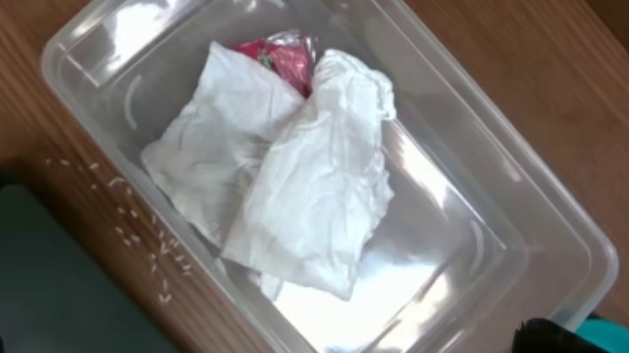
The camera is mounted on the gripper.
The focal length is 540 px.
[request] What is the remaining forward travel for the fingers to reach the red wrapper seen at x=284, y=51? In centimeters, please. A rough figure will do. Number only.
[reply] 31
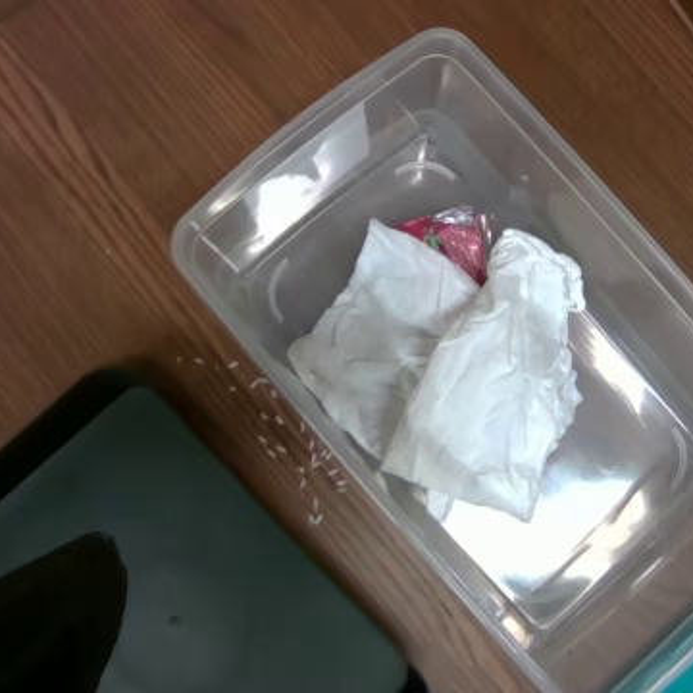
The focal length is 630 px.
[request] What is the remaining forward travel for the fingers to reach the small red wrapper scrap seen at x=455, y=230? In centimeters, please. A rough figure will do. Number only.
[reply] 31
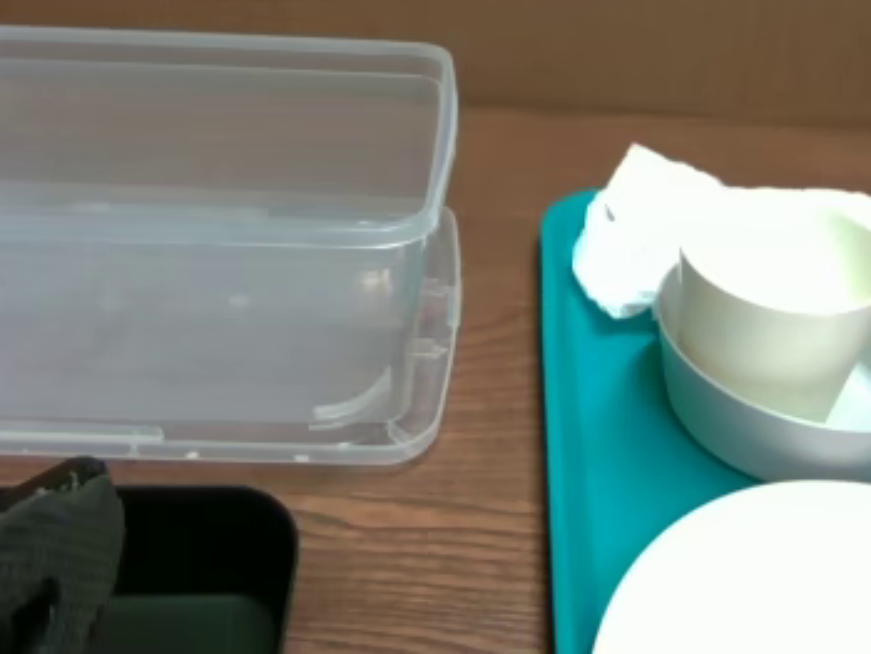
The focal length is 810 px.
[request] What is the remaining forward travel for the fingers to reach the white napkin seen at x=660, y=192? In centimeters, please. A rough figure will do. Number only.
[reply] 34
